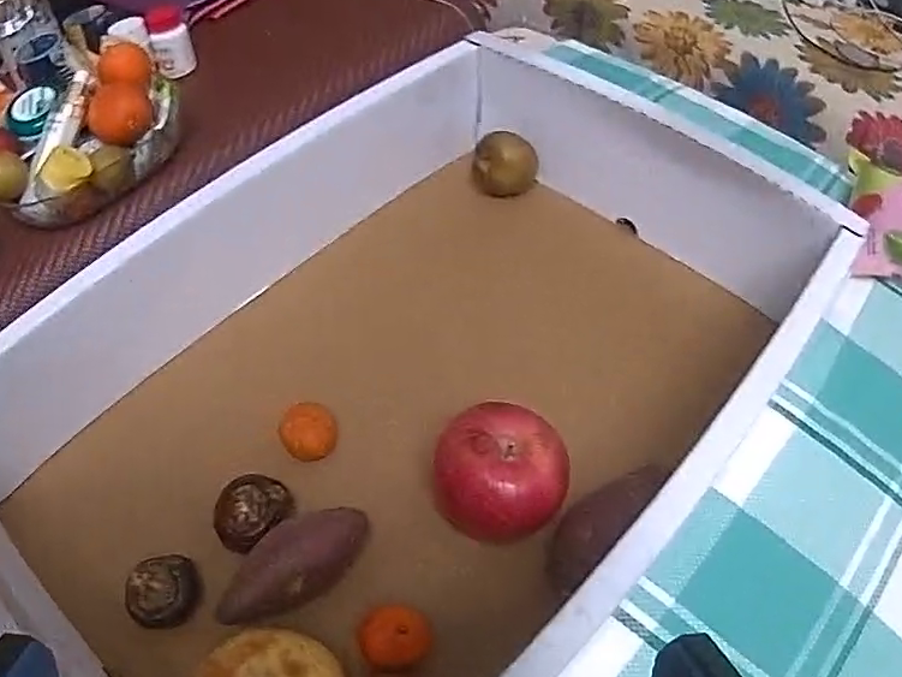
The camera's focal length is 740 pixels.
Prompt: Which side, right or left, should the arm veer to avoid clipping the sweet potato seen at (x=293, y=563)?
Response: right

Prompt: Which way must the camera pan, left or right, for the sweet potato seen at (x=293, y=563) to arrive at the middle of the frame?
Response: left

Prompt: If the photo were rotated 180 degrees, which side would the box seen at (x=208, y=277) end up on, left or right?
Response: right

